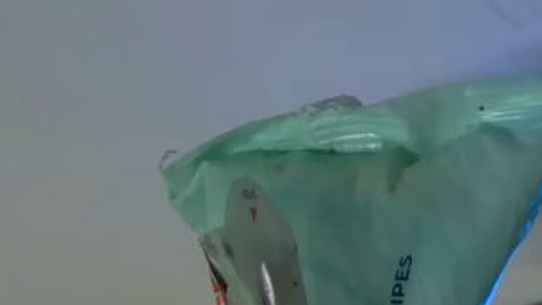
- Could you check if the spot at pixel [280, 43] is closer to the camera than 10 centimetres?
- No.
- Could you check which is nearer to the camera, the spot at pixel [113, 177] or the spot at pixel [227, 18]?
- The spot at pixel [227, 18].
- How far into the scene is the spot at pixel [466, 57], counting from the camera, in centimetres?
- 18.3 centimetres.
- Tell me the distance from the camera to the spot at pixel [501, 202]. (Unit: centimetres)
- 7.5 centimetres.
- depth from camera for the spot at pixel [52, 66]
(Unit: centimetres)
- 23.2 centimetres.
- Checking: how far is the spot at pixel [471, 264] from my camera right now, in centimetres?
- 7.1 centimetres.
